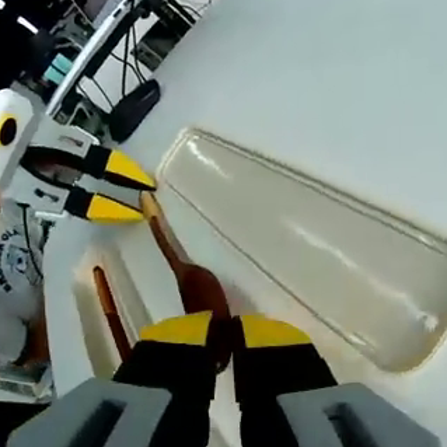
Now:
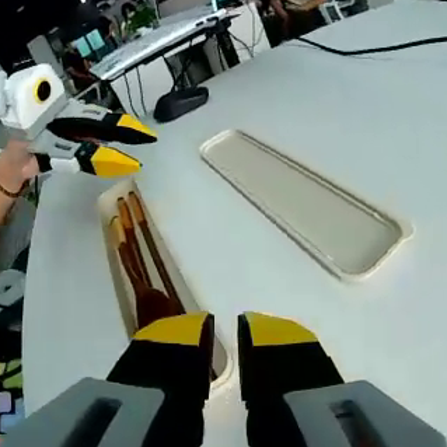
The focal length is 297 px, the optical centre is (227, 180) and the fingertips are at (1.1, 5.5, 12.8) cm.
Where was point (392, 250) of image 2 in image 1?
out of view
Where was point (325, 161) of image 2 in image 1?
[320, 152]
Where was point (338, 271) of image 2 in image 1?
[387, 364]
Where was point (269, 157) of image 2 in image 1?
[242, 161]
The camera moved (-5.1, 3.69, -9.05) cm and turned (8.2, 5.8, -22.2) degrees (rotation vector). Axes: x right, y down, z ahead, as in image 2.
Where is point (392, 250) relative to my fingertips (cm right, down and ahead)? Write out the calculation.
In image 1: out of view, so can't triangulate
Depth by eye ≈ 15.6 cm
Right of the camera ≈ 10.0 cm
Down from the camera ≈ 4.3 cm
Offset = (right, down, depth) - fingertips = (10.0, 4.3, 15.6) - (1.1, 5.5, 12.8) = (8.9, -1.2, 2.8) cm
Between the fingers? no
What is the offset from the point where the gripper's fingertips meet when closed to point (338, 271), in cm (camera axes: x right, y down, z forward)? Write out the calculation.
In image 1: (387, 364)
Lens distortion: too large to triangulate
Depth by eye ≈ 16.3 cm
Right of the camera ≈ 6.7 cm
Down from the camera ≈ 5.5 cm
Offset = (right, down, depth) - fingertips = (6.7, 5.5, 16.3) - (1.1, 5.5, 12.8) = (5.6, 0.0, 3.5) cm
Between the fingers? no
